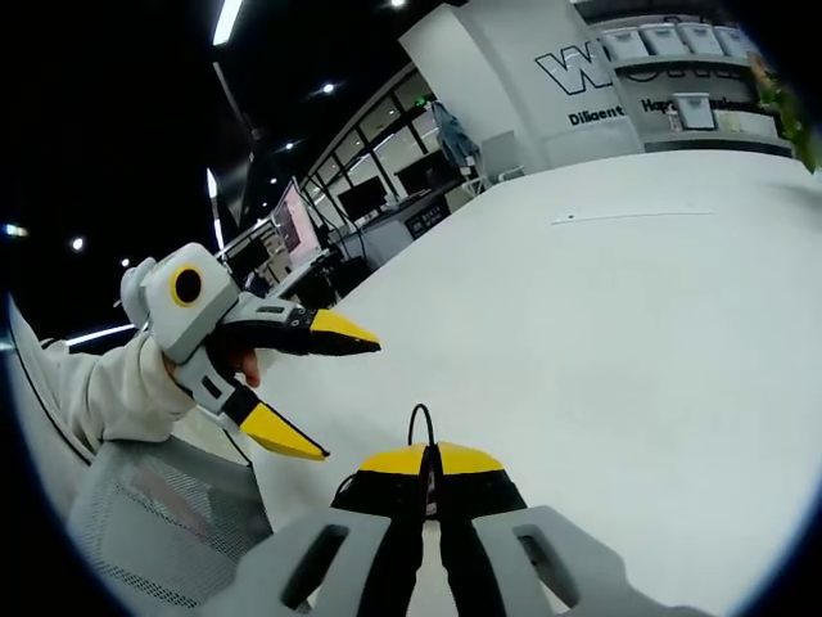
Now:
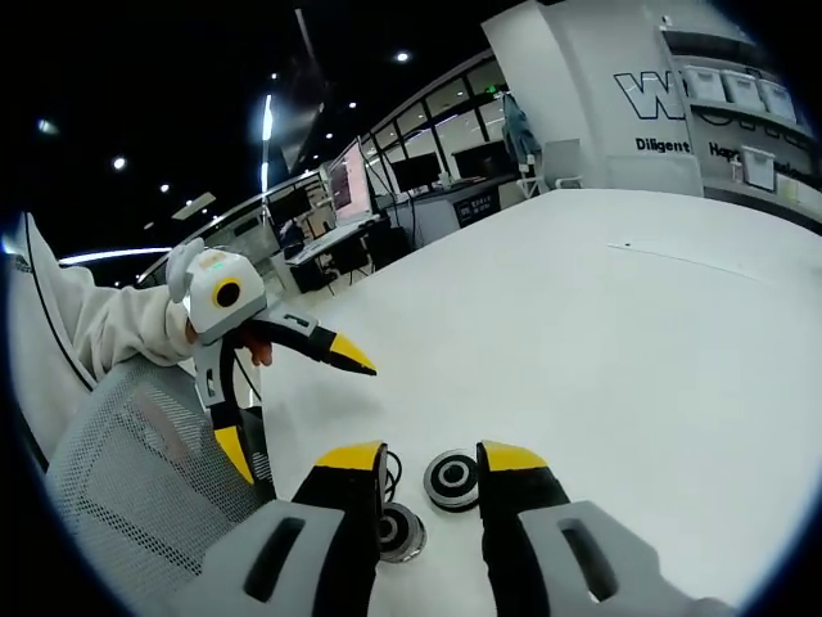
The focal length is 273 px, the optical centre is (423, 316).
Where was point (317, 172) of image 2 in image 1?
[269, 220]
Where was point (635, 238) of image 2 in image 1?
[579, 208]
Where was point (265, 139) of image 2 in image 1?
[212, 196]
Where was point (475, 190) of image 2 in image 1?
[423, 204]
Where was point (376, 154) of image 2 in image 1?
[322, 190]
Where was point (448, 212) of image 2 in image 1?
[401, 231]
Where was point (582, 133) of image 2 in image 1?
[514, 123]
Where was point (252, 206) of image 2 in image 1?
hidden
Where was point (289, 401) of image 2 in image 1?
hidden
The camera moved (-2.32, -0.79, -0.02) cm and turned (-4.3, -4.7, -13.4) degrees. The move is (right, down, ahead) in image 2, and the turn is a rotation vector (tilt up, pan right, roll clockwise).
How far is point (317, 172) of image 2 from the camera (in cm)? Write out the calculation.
Same point in image 1: (269, 220)
Lens distortion: too large to triangulate
Depth ≈ 427.3 cm
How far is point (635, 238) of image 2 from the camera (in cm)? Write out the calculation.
Same point in image 1: (579, 208)
Lens distortion: too large to triangulate
Depth ≈ 37.2 cm
